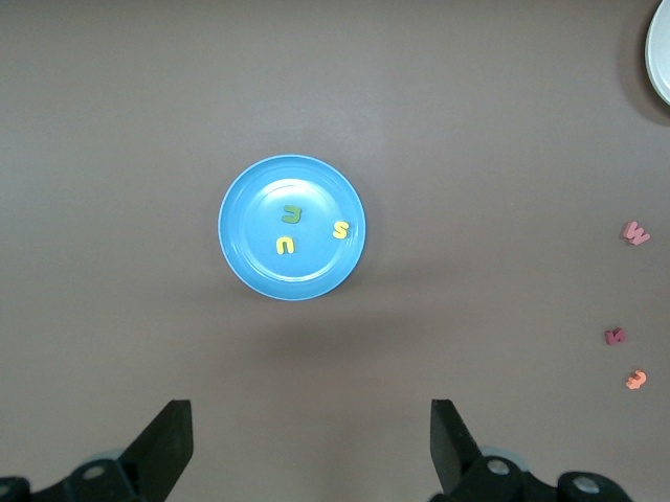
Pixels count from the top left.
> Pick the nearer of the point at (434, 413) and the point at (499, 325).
point at (434, 413)
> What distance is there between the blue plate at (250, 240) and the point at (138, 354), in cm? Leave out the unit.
23.9
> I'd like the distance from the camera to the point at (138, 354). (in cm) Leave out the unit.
58.8
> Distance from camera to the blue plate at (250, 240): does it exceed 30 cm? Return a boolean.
true
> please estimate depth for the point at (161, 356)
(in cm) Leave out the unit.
59.0
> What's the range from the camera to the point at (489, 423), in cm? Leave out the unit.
62.5
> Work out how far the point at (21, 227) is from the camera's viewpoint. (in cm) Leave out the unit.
55.5
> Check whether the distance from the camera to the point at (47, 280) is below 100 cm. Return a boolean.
true
